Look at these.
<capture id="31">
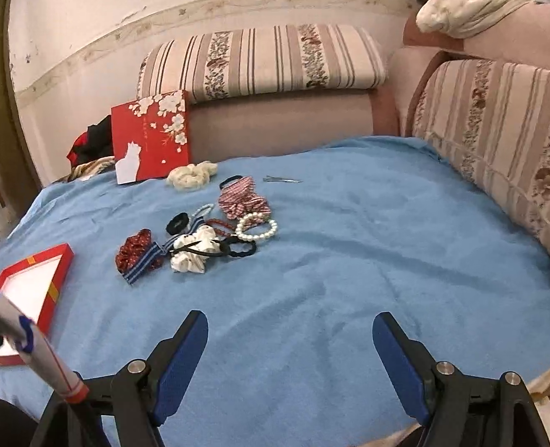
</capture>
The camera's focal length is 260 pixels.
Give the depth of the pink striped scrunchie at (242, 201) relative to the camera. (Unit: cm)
44

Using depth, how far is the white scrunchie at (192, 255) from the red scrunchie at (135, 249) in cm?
11

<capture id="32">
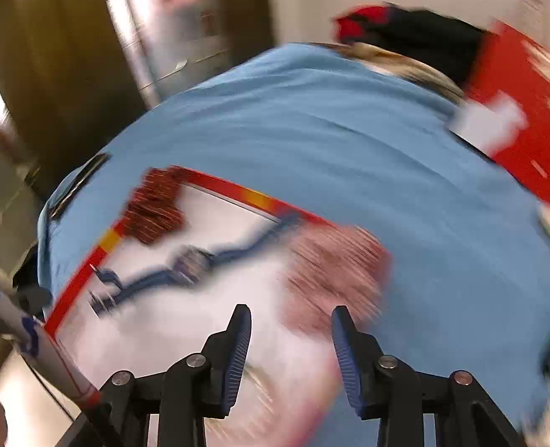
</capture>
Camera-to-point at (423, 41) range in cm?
42

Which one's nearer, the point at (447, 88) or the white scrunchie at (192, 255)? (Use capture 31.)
white scrunchie at (192, 255)

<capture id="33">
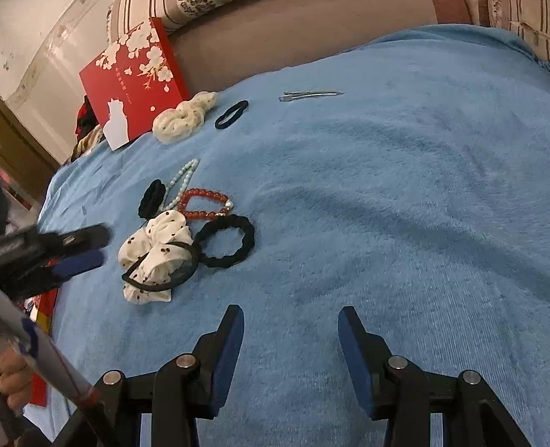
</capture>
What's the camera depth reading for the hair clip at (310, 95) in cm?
31

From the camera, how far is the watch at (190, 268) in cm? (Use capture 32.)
22

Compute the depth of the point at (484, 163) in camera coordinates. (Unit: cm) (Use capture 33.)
15

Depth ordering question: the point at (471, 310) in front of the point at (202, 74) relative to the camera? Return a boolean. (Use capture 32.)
true

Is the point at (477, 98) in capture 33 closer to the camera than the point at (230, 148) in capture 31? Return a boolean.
true

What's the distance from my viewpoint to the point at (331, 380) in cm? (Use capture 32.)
17

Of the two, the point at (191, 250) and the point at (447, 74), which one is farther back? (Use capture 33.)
point at (447, 74)

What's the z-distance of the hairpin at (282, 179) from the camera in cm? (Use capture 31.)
56

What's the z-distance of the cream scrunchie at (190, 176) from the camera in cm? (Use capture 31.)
59

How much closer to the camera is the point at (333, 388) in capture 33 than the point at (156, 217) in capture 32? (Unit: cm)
13

